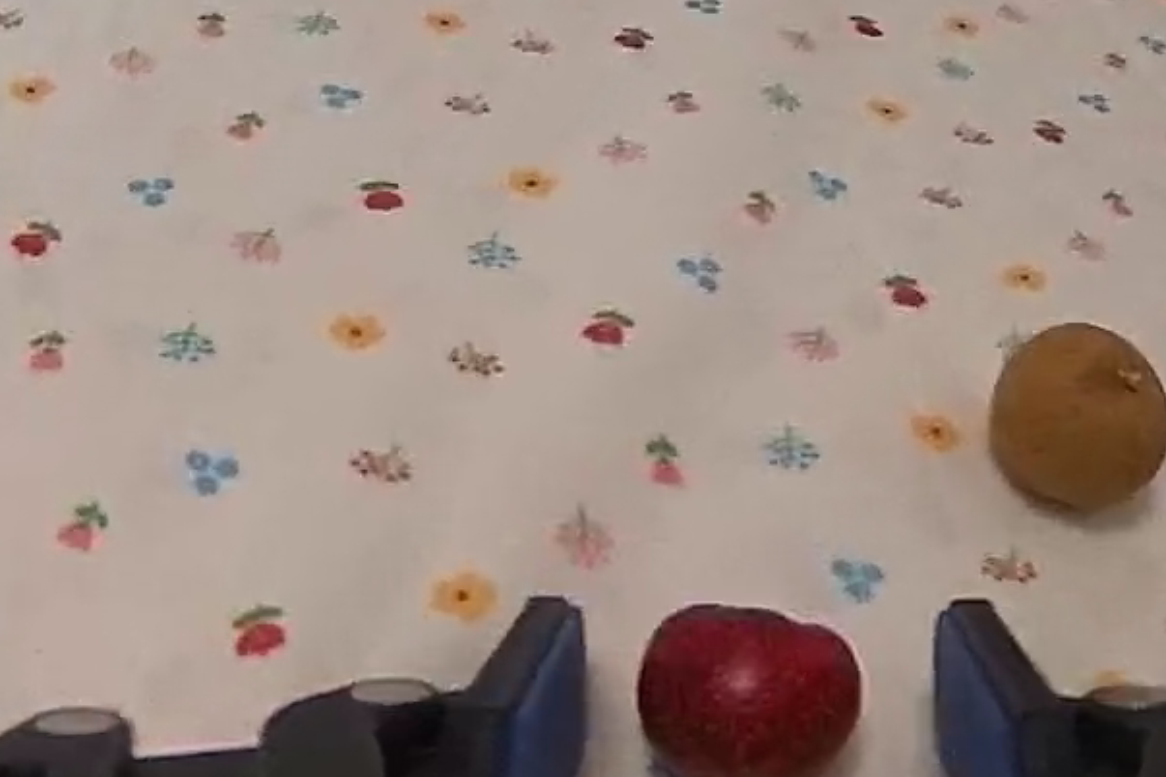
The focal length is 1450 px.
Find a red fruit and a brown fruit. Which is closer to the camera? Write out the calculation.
Red fruit: pixel (747, 696), depth ≈ 15.2 cm
Brown fruit: pixel (1079, 418), depth ≈ 20.3 cm
Comparison: 15.2 < 20.3
Closer: red fruit
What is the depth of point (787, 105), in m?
0.272
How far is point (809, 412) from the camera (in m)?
0.214
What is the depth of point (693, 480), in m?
0.197
